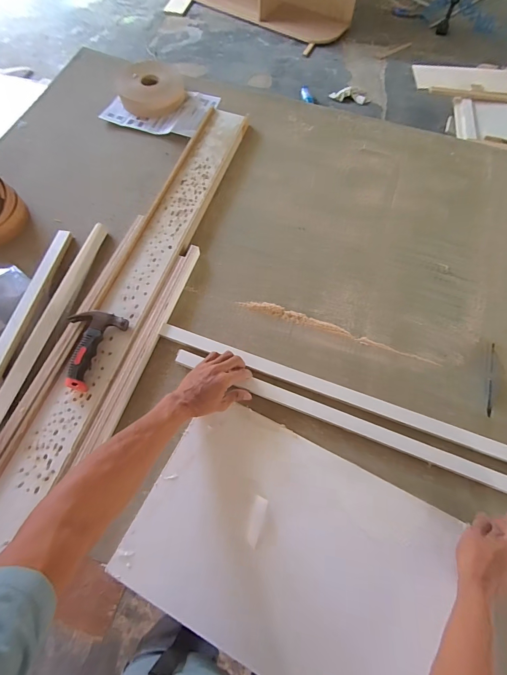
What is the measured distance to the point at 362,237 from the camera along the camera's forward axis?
773mm

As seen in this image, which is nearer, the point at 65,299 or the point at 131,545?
the point at 131,545

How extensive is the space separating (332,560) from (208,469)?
0.25m

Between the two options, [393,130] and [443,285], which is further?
[393,130]

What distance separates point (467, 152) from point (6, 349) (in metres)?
1.21

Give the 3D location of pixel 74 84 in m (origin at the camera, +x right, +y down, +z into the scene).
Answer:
(-0.495, -0.702, 0.903)

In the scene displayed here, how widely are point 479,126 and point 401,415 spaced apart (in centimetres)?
191.0

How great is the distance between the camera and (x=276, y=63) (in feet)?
7.01

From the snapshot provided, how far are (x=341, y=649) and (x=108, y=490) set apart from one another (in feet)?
1.40

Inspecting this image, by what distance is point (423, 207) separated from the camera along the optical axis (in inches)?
31.49

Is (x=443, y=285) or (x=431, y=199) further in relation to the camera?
(x=431, y=199)

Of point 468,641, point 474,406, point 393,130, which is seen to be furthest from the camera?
point 393,130

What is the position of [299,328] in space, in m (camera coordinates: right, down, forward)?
(0.097, -0.018, 0.689)

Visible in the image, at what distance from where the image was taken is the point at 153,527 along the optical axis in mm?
533

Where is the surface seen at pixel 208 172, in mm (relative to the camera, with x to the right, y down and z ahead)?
(-113, -417, 823)

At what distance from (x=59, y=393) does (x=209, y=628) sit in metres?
0.46

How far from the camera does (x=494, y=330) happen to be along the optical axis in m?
0.68

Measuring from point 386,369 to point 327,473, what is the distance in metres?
0.23

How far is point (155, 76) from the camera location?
90.3 cm

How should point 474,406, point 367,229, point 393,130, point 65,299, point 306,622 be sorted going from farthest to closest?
point 393,130 > point 367,229 > point 65,299 > point 474,406 > point 306,622

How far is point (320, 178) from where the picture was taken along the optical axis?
84.2 cm

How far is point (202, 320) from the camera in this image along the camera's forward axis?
69.8 centimetres

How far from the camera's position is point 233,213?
2.599 ft
